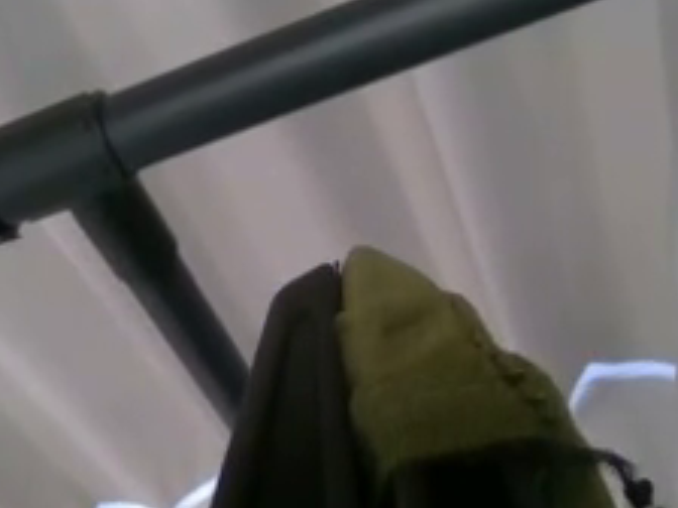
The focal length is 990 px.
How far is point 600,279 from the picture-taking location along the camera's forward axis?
1317 mm

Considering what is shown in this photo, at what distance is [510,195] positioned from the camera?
3.805ft

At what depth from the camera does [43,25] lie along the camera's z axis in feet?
2.999

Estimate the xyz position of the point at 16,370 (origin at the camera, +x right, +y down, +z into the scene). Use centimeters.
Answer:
(-42.0, 15.2, 124.4)

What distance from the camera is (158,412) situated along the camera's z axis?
1348 mm

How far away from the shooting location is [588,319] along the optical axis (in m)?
1.372

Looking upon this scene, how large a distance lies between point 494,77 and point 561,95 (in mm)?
92

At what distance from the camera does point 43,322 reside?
1184mm

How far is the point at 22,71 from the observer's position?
93.7cm

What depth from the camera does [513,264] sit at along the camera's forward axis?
1.234 meters

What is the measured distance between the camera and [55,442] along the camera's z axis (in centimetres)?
138.1

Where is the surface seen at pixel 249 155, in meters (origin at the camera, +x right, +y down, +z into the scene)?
(-0.096, -0.104, 1.055)

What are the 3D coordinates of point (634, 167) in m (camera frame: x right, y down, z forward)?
(0.338, -0.097, 1.167)
